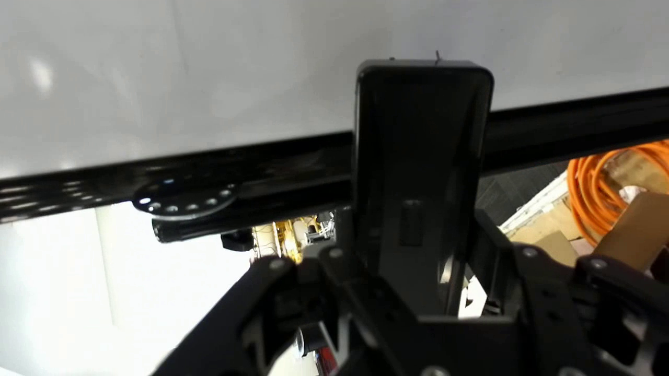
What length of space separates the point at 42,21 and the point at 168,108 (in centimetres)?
6.3

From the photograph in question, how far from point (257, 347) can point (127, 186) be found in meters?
0.170

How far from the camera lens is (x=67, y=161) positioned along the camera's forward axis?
0.685ft

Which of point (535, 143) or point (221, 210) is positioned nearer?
point (221, 210)

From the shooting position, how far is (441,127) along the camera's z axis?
141 mm

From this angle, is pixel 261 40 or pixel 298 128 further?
pixel 298 128

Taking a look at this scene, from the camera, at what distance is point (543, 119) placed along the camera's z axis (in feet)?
1.089

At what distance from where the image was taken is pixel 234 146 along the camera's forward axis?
0.787 ft

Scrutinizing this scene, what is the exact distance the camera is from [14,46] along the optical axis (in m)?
0.172

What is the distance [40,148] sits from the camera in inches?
7.88

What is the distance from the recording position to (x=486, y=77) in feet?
0.442

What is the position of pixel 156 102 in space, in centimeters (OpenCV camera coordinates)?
(-9.8, -4.6, 20.7)

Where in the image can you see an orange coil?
(590, 195)

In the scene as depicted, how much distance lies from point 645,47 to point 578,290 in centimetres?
32.3

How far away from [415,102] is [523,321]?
3.14 inches

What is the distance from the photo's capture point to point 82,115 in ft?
0.650

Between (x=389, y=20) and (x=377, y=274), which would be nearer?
(x=377, y=274)

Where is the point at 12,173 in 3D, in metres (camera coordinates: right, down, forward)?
(-0.170, -0.008, 0.202)
